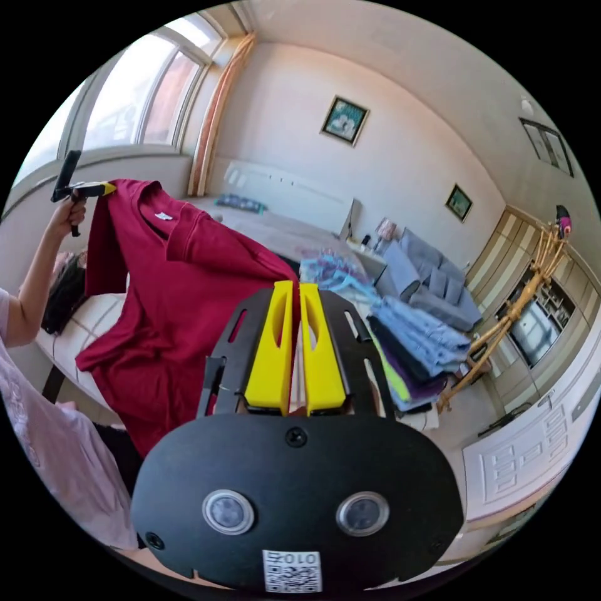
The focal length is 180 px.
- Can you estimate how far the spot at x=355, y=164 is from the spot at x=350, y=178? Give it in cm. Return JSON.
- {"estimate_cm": 20.1}
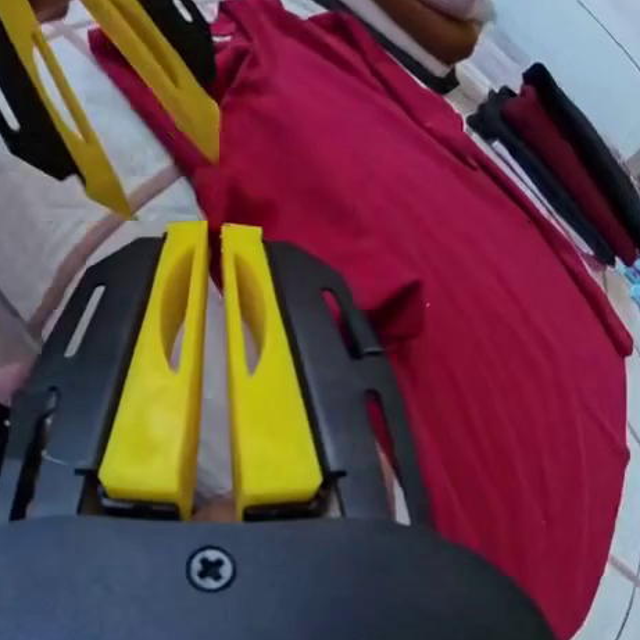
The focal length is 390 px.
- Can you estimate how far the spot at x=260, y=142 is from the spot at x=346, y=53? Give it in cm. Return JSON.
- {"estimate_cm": 25.0}
